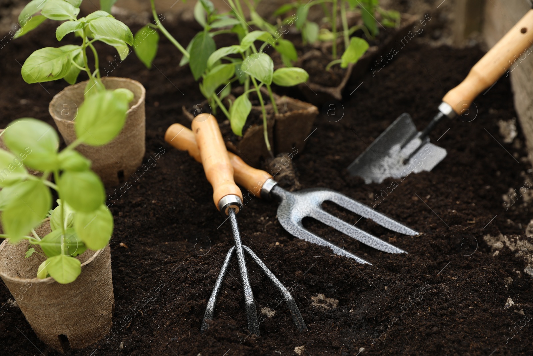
(1) would the biodegradable pot near (118, 148) be more than 20 cm across
Yes or no?
Solution: no
(2) Can you measure the gardening tool near (299, 203) to the biodegradable pot near (118, 148)? Tell me briefly.
Solution: About 17.2 cm.
(3) What's the grasp width for the wooden handle near (237, 163)? Tell me briefly.
Solution: Close to 2.6 cm.
(4) How long would a straight line from the fork tine near (371, 214) to the wooden handle near (237, 163) be? Tell me briefly.
Solution: Around 13.3 cm, point to point.
(5) Depth estimate for the biodegradable pot near (118, 148), please. Tell me briefly.
Solution: About 56.9 cm.
(6) Estimate the actual length of the gardening tool near (299, 203). Answer in a sentence.
Solution: I'd put the gardening tool near (299, 203) at 24.3 cm.
